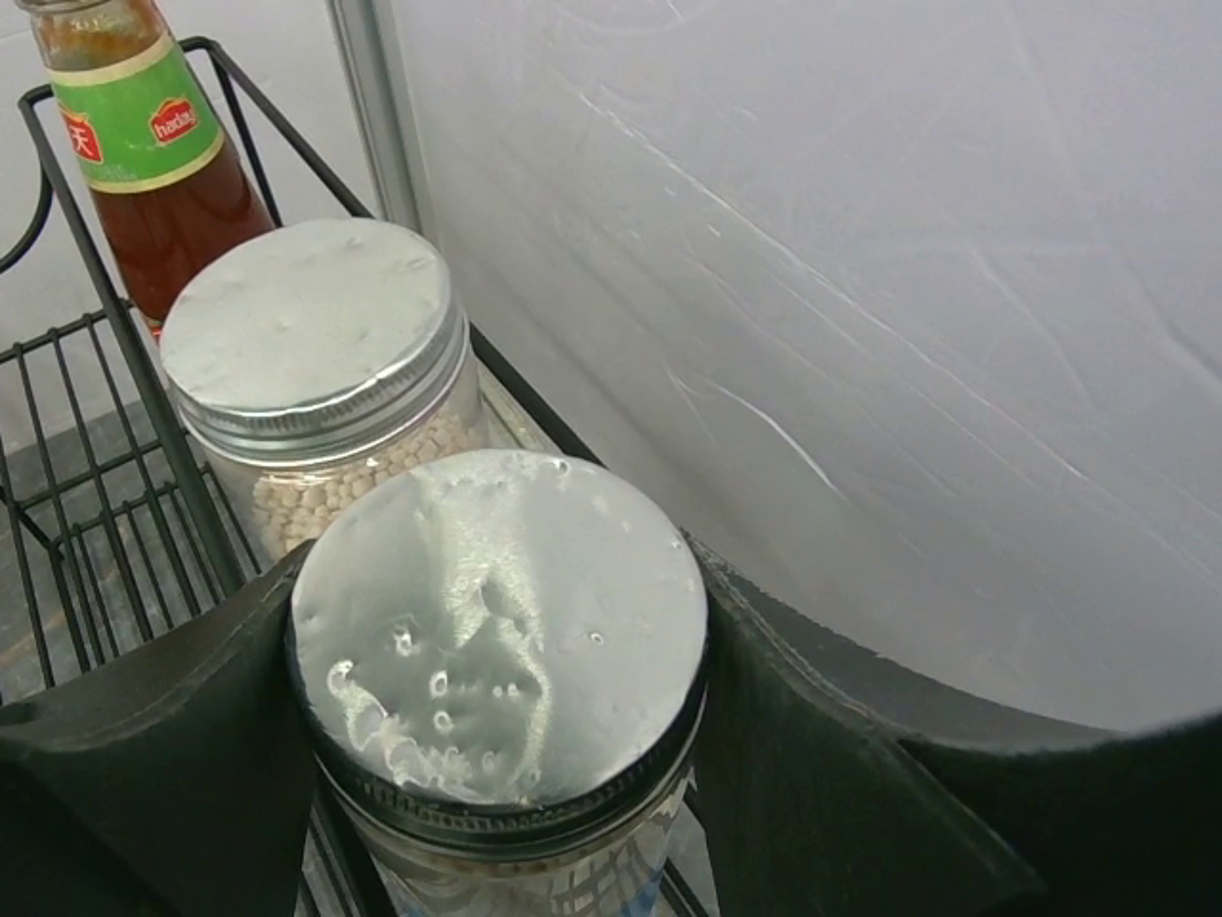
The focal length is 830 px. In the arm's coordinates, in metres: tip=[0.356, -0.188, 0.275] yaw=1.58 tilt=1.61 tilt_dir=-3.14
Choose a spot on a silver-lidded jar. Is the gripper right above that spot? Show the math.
Silver-lidded jar: at (495, 639)
Spot straight below the gripper: (503, 555)
Offset right in the image ≈ 0.003 m
Offset up in the image ≈ -0.032 m
Image right, in the arm's axes = (cos(yaw), sin(yaw)) = (cos(1.58), sin(1.58)) = (-0.009, 1.000)
Image up, in the arm's axes = (-sin(yaw), cos(yaw)) = (-1.000, -0.009)
Move = offset right × image right + offset up × image up = 0.003 × (-0.009, 1.000) + (-0.032) × (-1.000, -0.009) = (0.032, 0.003) m
Goal = tip + move = (0.356, -0.188) + (0.032, 0.003) = (0.388, -0.185) m
Distance to move = √(0.032² + 0.003²) = 0.032 m
Lined up (within 0.02 m)? 0.032 ≥ 0.02, so no
